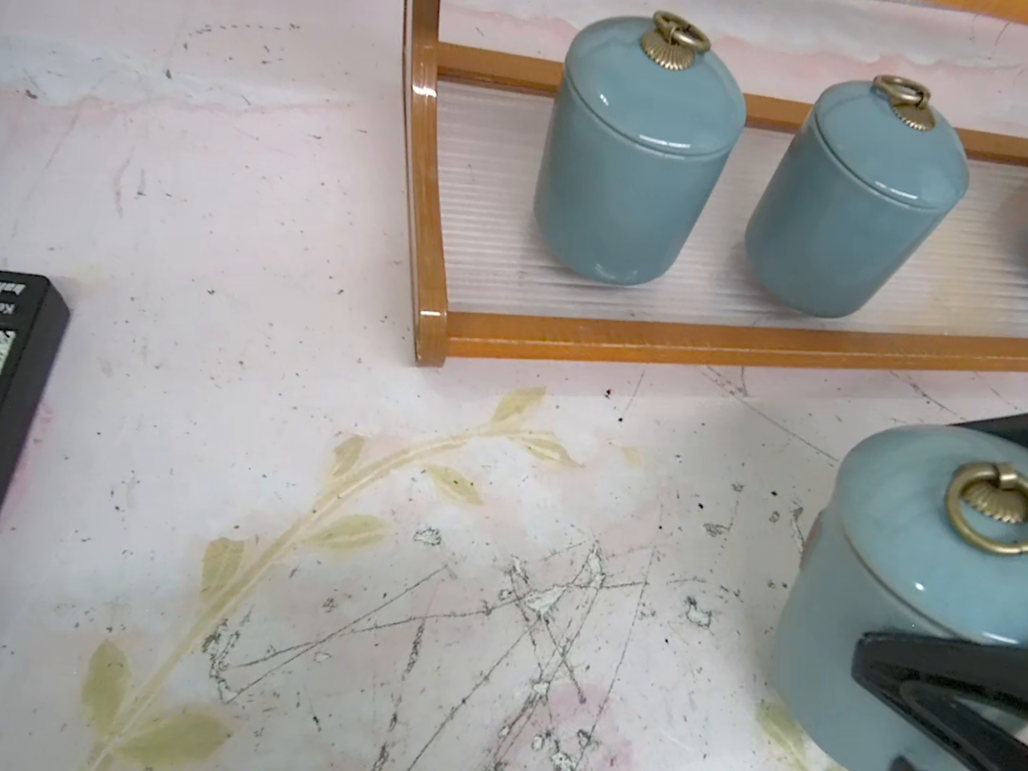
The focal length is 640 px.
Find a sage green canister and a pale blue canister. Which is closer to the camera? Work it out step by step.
Sage green canister: pixel (868, 179), depth ≈ 26.3 cm
Pale blue canister: pixel (646, 124), depth ≈ 23.5 cm
Compare the depths: 23.5 < 26.3
Closer to the camera: pale blue canister
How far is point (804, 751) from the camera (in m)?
0.246
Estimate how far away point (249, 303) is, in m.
0.269
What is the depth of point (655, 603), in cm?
25.7
